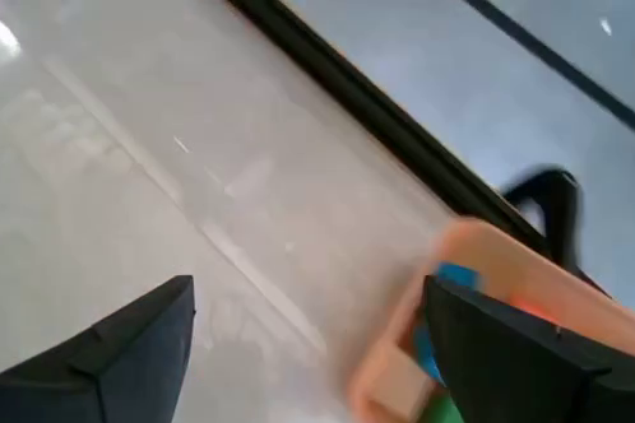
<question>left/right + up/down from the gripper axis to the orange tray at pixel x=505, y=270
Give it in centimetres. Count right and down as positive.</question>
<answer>[+13, +5]</answer>
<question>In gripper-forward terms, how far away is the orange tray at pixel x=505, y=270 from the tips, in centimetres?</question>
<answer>13</answer>
